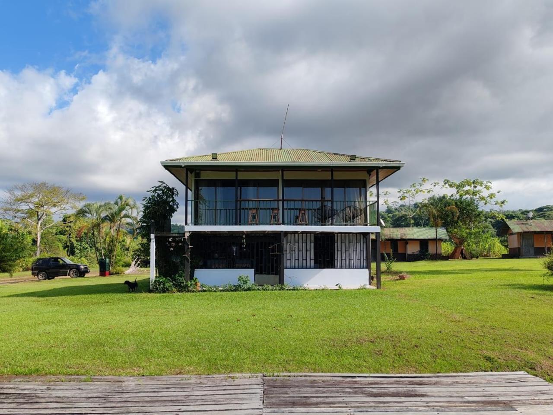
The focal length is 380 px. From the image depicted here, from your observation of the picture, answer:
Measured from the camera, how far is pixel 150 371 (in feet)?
18.1

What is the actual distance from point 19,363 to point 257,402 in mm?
4080

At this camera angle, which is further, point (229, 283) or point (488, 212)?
point (488, 212)

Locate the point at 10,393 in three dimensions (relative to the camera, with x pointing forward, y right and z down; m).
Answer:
(4.62, -3.21, 2.24)

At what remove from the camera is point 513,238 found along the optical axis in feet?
131

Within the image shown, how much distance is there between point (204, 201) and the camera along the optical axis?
16.9m

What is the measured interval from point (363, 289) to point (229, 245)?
6094 mm

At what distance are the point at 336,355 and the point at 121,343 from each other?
3877 millimetres

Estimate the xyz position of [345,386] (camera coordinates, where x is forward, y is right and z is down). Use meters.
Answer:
(4.79, 0.86, 2.24)

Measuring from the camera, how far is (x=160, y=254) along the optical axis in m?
15.8

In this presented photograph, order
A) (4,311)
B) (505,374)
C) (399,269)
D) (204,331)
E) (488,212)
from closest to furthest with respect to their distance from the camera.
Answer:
(505,374) → (204,331) → (4,311) → (399,269) → (488,212)

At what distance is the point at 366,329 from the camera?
307 inches

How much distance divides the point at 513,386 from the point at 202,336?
5.08m

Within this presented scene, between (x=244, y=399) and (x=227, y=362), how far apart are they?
146 cm

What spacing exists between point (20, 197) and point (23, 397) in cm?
3766

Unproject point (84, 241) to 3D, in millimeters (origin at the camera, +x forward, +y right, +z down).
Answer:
(40219, -20228, 3564)

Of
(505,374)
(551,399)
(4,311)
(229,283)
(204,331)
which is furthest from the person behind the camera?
(229,283)

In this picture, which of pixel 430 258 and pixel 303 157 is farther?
pixel 430 258

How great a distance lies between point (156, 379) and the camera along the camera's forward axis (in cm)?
507

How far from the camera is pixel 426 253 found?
39.8 metres

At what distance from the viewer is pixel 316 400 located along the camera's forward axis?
439 centimetres

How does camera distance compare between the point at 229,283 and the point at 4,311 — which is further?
the point at 229,283

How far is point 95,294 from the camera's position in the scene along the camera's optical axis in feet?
47.9
